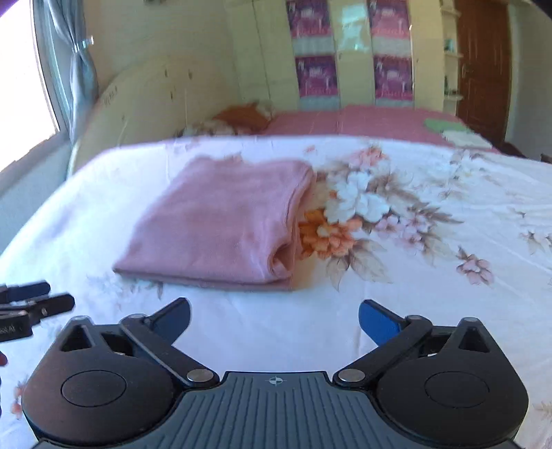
Camera distance of the point at 246,159 in metres? No need to be exact. Format: JSON
Answer: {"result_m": 0.52}
the point at 217,173 further than 0.87 m from cam
Format: JSON
Answer: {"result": false}
Along the viewing direction, how far away is the point at 231,175 in metres? No need to be exact. Format: JSON
Answer: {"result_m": 0.39}
For the log: distance between the point at 246,159 and the point at 217,173 in metres? No need to be exact. Format: JSON
Answer: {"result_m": 0.14}
